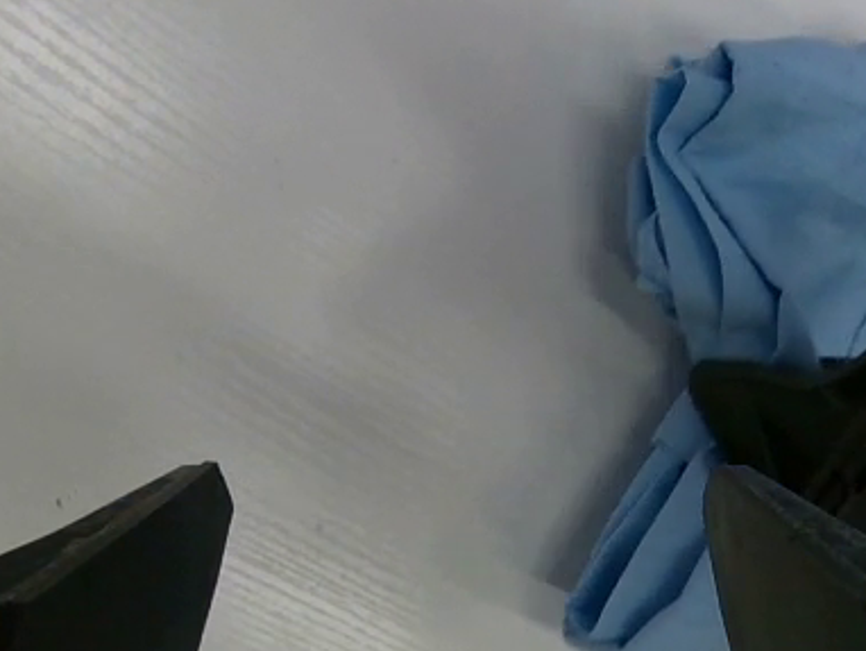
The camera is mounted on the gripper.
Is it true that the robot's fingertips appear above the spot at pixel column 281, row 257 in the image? No.
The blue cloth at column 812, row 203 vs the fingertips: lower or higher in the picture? In the picture, the blue cloth at column 812, row 203 appears higher than the fingertips.
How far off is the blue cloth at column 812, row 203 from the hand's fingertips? My estimate: 0.222m.
